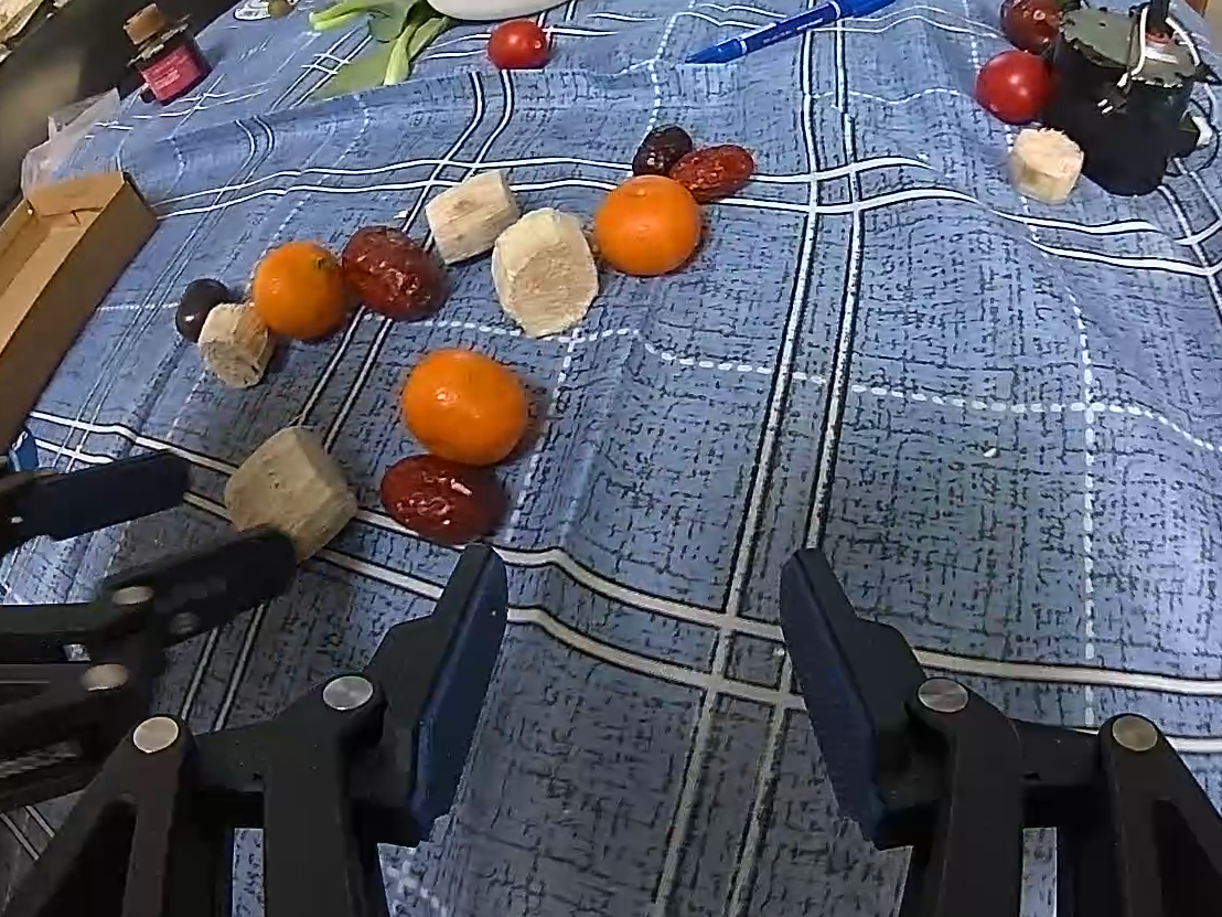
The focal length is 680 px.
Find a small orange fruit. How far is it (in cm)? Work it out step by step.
Position in the image: (462, 403)
Endpoints: (404, 383), (524, 431)
Span in the image = sqrt((524 - 404)**2 + (431 - 383)**2) = 129 px
Actual span ~ 3.4 cm
Depth = focal length * actual span / span in the image = 680 * 3.4 / 129 = 17.9 cm
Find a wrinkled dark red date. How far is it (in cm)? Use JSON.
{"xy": [395, 274], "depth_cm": 21.3}
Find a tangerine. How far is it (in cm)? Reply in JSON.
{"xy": [297, 284], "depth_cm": 21.1}
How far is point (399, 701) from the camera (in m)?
0.076
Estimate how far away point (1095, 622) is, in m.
0.126
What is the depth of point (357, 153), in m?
0.303
